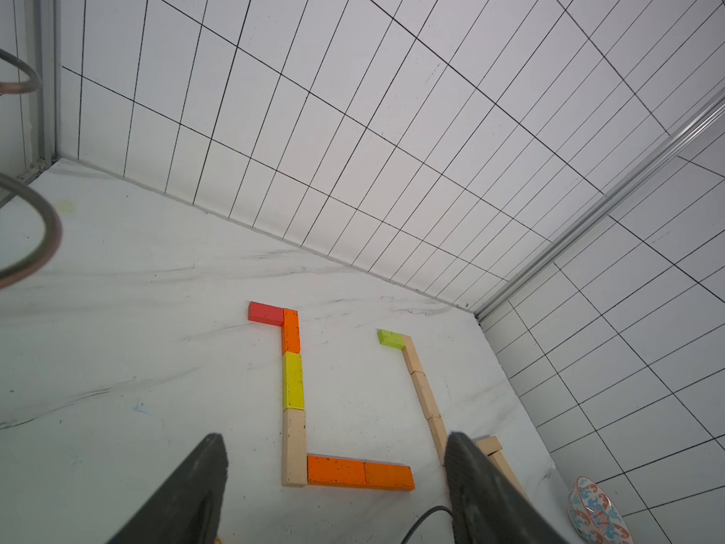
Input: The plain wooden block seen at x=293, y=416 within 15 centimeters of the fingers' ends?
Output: no
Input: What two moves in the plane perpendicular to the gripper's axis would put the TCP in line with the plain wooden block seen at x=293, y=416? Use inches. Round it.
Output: 2 inches left, 11 inches down
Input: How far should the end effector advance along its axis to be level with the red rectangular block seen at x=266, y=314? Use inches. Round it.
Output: about 15 inches
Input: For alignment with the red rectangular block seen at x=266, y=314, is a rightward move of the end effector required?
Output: no
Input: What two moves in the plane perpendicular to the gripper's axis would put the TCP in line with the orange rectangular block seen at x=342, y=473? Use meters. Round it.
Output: 0.02 meters right, 0.33 meters down
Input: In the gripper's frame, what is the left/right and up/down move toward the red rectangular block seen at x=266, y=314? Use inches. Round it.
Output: 4 inches left, 8 inches down
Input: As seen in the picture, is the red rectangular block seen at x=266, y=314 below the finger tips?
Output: no
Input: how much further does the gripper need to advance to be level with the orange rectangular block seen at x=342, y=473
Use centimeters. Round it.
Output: about 20 centimeters
